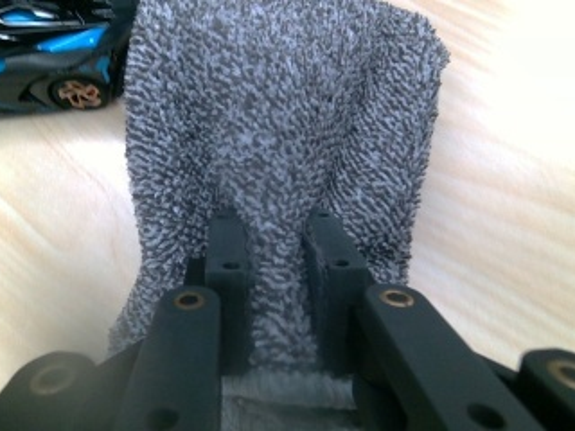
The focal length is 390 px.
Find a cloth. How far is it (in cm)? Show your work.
Location: (279, 115)
Edges: (130, 173), (419, 190)
Span in pixels = √((419 − 130)² + (190 − 173)²) = 289 px
True span ≈ 6.8 cm
Depth = focal length × true span ÷ span in pixels = 390 × 6.8 ÷ 289 = 9.2 cm
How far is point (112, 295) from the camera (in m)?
0.141
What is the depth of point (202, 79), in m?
0.093
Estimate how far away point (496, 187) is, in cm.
15.4
